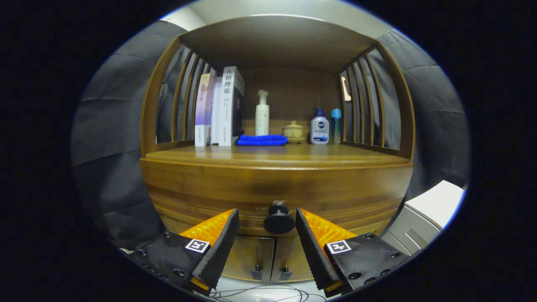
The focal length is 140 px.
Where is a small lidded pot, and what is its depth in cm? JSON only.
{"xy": [293, 131], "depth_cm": 41.1}
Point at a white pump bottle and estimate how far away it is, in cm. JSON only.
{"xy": [262, 114], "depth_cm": 39.9}
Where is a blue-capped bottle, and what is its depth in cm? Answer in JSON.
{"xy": [336, 125], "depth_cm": 41.6}
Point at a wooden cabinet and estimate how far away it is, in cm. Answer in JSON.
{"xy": [277, 184], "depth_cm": 17.0}
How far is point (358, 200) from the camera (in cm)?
17.4
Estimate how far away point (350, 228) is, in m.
0.183
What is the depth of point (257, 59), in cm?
38.3
